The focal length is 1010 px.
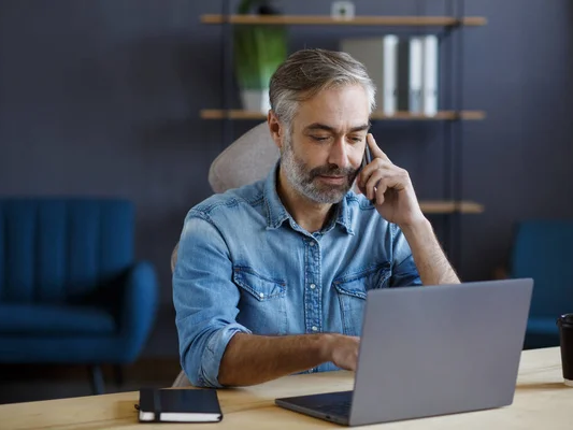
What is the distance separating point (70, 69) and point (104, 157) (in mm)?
448

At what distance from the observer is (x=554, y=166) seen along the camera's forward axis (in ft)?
16.0

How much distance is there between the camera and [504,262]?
191 inches

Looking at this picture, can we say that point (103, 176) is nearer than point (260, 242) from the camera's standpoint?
No

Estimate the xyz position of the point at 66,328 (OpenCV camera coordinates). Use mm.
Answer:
(-878, 452, 4043)

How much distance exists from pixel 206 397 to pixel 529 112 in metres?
3.67

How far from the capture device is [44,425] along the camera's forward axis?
1.37 m

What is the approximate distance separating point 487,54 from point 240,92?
1.19 meters

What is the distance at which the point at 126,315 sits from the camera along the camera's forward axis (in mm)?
4070

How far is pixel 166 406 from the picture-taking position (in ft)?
4.62

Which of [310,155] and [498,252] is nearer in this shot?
[310,155]

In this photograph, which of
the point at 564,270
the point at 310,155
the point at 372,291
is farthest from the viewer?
the point at 564,270

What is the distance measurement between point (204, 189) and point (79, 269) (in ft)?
2.45

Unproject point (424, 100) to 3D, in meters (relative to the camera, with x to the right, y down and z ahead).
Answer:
(0.60, -0.50, 4.43)

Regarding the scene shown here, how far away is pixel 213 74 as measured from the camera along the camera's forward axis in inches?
189

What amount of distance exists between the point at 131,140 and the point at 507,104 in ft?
5.92

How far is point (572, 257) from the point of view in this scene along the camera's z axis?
4.29 m

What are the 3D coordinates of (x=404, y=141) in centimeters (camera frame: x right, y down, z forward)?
(57, -35, 485)

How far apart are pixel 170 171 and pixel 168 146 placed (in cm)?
12

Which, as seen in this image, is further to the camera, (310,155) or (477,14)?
(477,14)

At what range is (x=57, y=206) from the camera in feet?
14.8

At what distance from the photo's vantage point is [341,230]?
206 cm

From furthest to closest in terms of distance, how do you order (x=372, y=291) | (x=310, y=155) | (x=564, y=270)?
(x=564, y=270) → (x=310, y=155) → (x=372, y=291)
